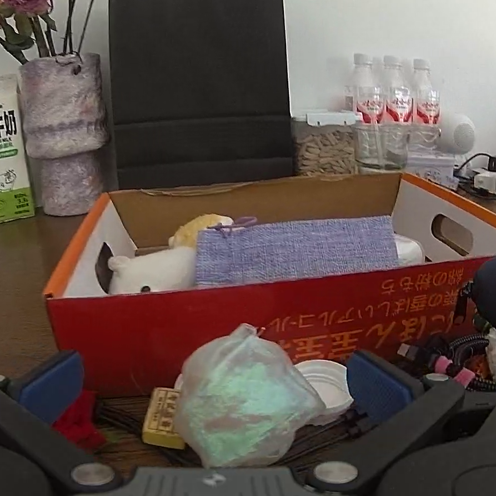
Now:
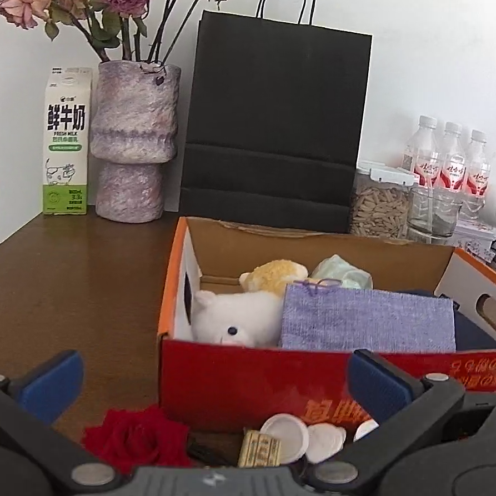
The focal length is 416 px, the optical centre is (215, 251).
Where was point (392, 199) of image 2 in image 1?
[336, 142]
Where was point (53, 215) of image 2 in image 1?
[4, 222]
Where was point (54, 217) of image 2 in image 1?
[5, 224]
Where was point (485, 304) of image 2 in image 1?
[443, 226]
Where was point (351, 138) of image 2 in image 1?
[280, 87]
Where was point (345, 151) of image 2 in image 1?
[276, 102]
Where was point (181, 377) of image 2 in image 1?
[75, 338]
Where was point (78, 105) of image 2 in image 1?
[7, 111]
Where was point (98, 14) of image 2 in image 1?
[10, 20]
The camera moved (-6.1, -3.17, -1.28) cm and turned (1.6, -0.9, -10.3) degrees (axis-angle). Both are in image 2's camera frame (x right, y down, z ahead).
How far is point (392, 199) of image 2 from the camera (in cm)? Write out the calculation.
Match in image 1: (336, 142)
Lens distortion: too large to triangulate
Depth ≈ 61.1 cm
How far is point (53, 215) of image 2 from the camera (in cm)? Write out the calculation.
Match in image 1: (4, 222)
Lens distortion: too large to triangulate
Depth ≈ 63.1 cm
